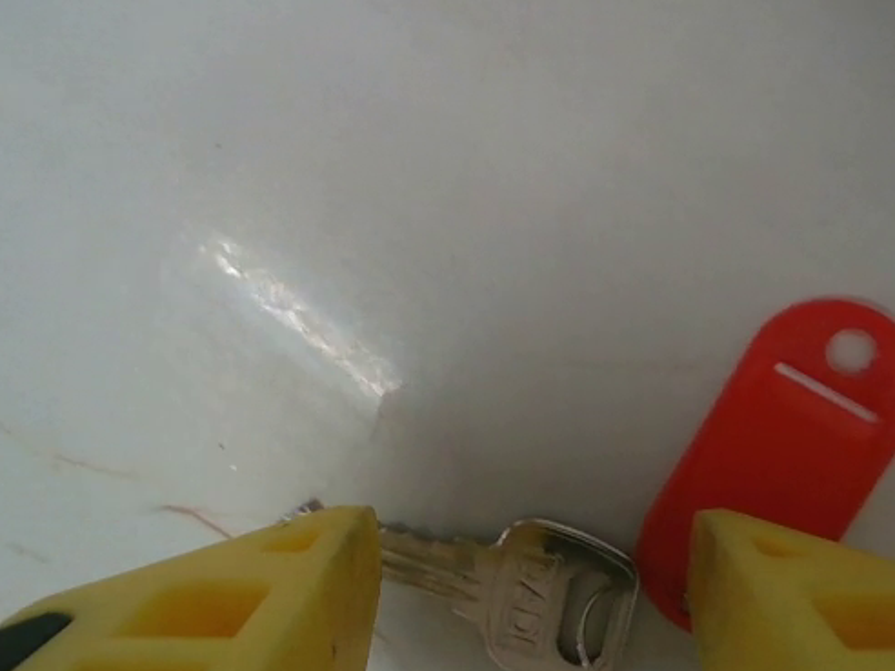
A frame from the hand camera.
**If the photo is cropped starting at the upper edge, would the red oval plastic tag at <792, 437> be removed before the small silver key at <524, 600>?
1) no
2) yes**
2

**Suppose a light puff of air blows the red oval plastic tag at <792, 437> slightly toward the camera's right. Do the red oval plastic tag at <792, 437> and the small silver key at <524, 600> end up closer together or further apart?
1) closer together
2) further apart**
2

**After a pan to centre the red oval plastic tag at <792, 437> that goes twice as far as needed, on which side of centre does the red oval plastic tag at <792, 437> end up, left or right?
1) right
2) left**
2

